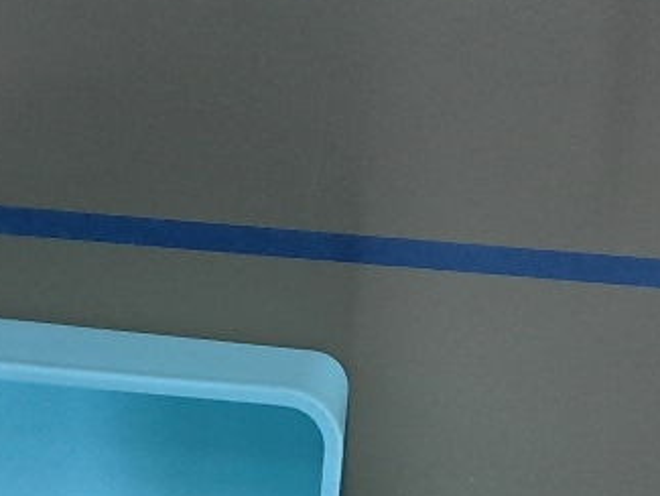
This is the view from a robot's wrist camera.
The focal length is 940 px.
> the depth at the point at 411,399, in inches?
~13.2 in
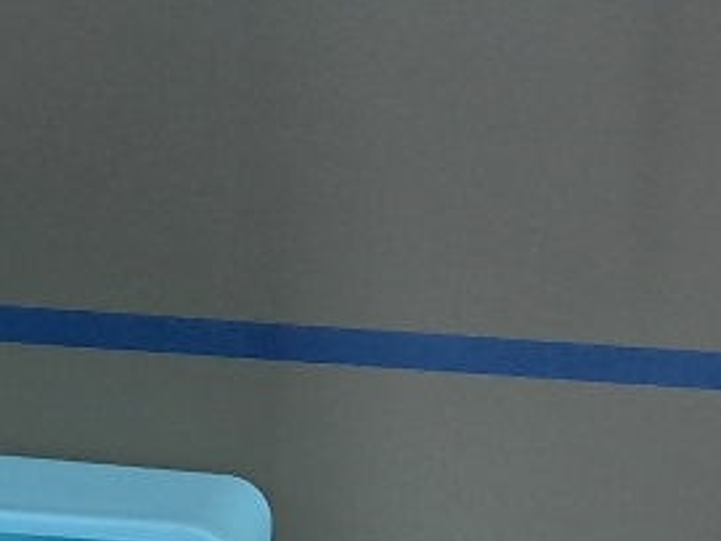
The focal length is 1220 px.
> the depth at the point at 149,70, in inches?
~13.3 in
